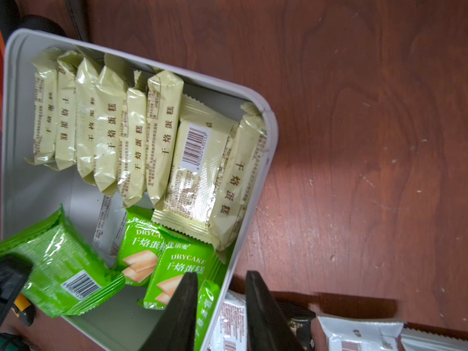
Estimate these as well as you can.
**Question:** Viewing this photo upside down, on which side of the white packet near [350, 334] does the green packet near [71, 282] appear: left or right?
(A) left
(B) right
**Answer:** B

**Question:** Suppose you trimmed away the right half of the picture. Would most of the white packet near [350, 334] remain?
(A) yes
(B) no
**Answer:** B

